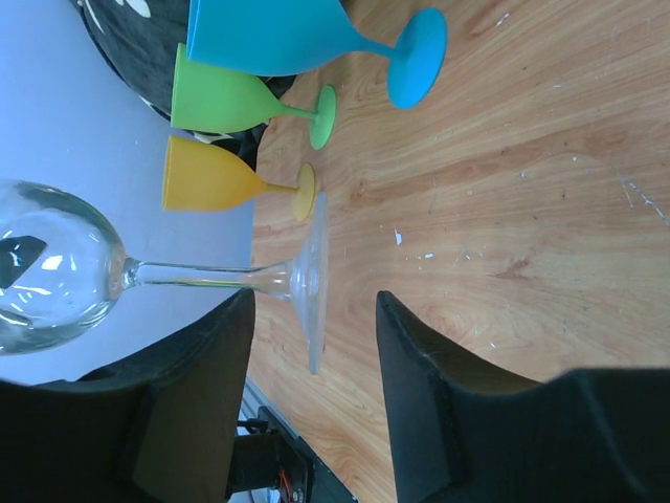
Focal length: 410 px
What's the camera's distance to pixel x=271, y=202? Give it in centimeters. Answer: About 65.6 centimeters.
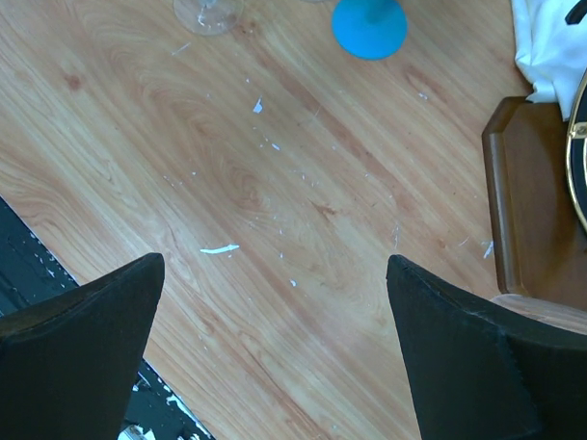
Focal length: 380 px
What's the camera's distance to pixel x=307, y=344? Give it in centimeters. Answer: About 32.8 centimeters.
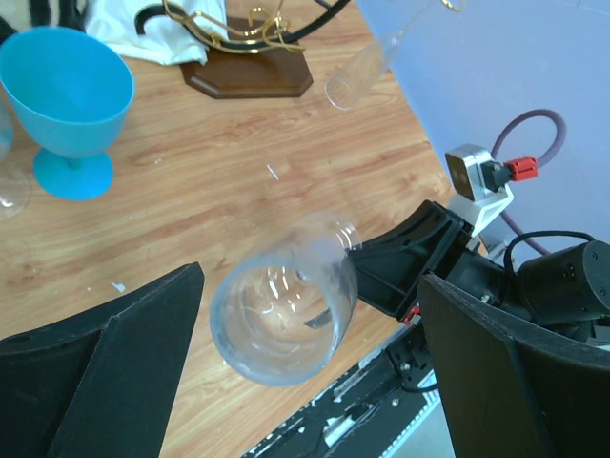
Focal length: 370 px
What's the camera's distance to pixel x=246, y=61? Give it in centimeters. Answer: About 55.5 centimeters.
